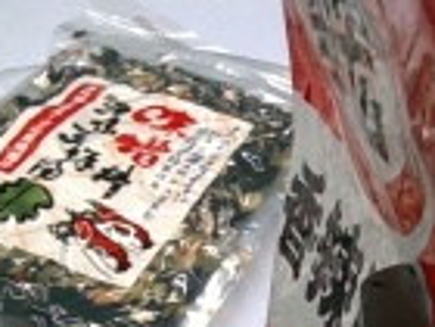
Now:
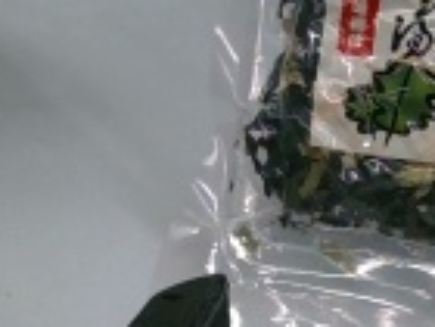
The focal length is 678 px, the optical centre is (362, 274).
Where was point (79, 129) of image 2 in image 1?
out of view
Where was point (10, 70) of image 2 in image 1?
out of view
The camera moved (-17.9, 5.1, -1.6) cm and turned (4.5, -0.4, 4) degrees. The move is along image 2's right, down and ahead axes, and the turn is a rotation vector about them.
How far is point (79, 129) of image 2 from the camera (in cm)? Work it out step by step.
Match in image 1: out of view, so can't triangulate
Depth ≈ 33.8 cm
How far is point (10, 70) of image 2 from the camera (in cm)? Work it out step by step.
Match in image 1: out of view, so can't triangulate
Depth ≈ 37.4 cm
